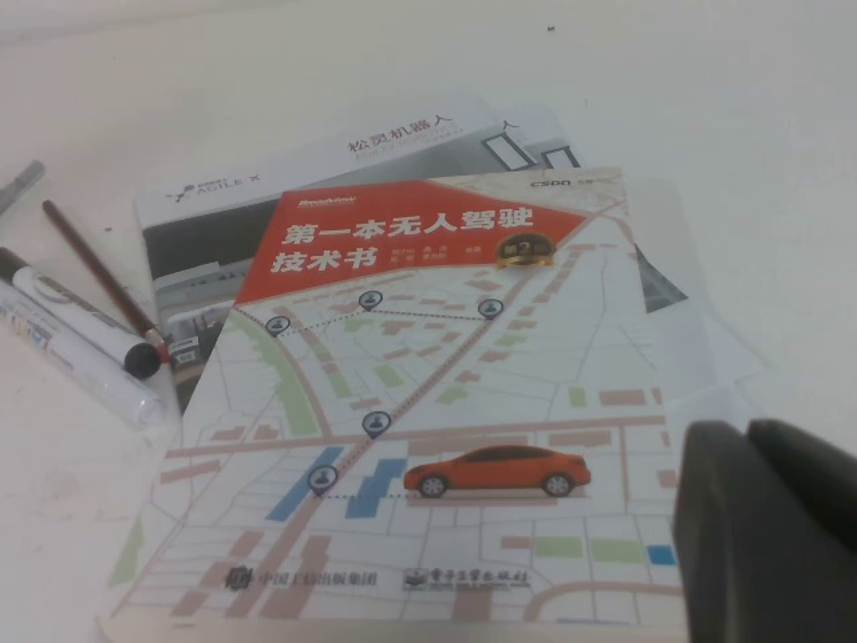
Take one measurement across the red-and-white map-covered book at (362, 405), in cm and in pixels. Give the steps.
Real span ~ 18.1 cm
Endpoints: (188, 410), (661, 399)
Apparent span = sqrt((661 - 188)**2 + (410 - 399)**2) = 473 px
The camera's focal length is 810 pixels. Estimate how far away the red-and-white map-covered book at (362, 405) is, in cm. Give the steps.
Depth = focal length * real span / apparent span = 810 * 18.1 / 473 = 31.0 cm
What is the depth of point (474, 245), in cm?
38.0
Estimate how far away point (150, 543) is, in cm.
27.4
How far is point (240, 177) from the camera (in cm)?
50.5
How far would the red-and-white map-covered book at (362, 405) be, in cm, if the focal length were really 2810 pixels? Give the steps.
Depth = focal length * real span / apparent span = 2810 * 18.1 / 473 = 107.5 cm
